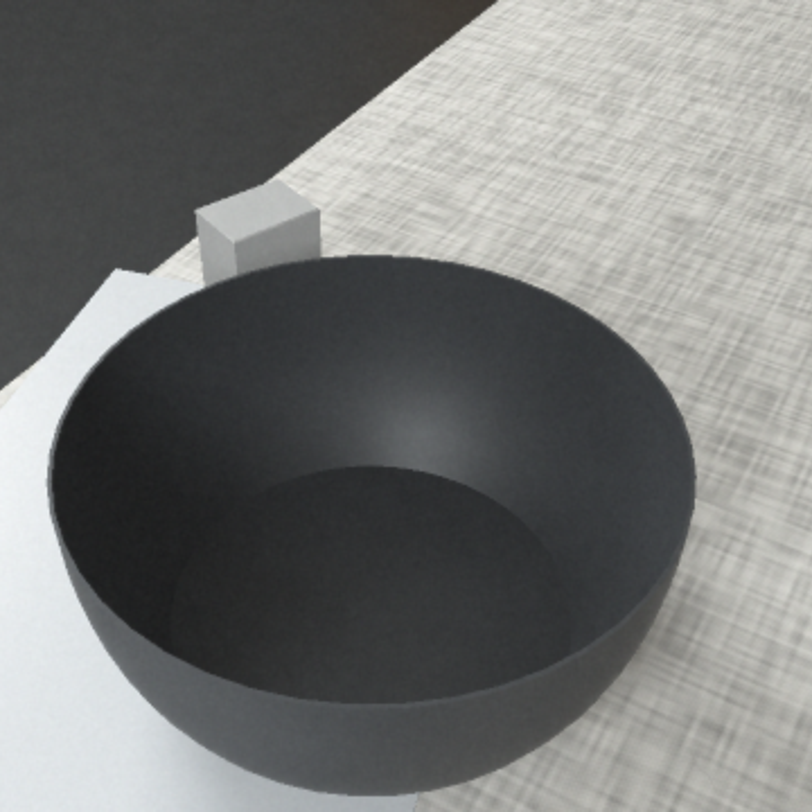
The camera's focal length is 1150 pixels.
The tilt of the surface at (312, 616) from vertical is 90 degrees.
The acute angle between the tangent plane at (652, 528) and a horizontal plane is 77 degrees.
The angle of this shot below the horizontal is 42 degrees.
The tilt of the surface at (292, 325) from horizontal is 82 degrees.
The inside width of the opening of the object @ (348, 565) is 23.7cm.
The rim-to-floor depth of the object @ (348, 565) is 10.3cm.
